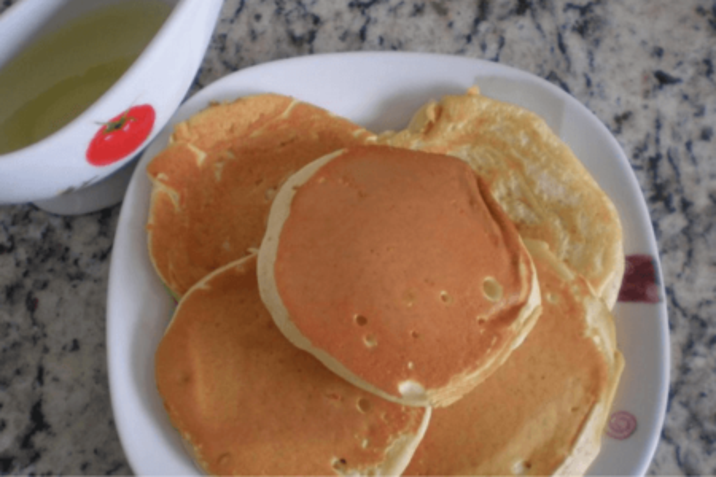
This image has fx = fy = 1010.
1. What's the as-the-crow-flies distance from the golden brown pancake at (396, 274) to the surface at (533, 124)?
0.104 m
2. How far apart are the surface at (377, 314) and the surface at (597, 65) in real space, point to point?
0.199 m
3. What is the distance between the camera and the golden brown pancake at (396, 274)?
0.358 m
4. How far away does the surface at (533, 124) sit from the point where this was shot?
0.420 m
